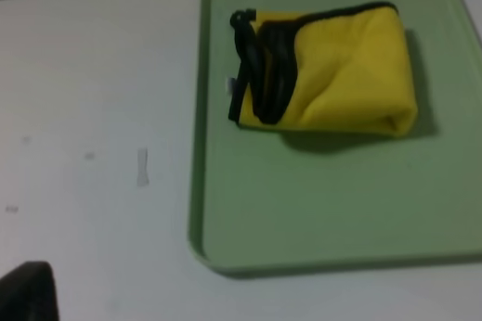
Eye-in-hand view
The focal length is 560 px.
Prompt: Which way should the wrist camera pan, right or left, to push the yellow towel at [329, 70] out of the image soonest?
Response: left

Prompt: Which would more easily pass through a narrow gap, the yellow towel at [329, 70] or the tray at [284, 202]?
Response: the yellow towel

